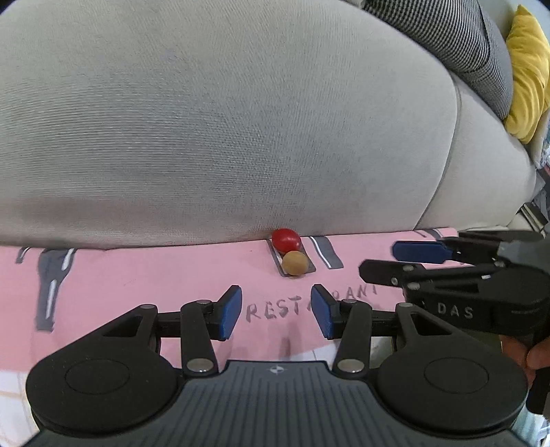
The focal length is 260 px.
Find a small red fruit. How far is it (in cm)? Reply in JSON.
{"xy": [286, 240], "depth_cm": 28.4}
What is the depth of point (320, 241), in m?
0.330
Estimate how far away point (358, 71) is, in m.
0.228
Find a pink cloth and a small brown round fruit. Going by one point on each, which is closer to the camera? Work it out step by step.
Pink cloth: at (138, 272), depth: about 22.6 cm
Small brown round fruit: at (295, 263), depth: about 26.7 cm
Comparison: 22.6 < 26.7
Closer: pink cloth
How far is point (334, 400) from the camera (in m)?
0.048
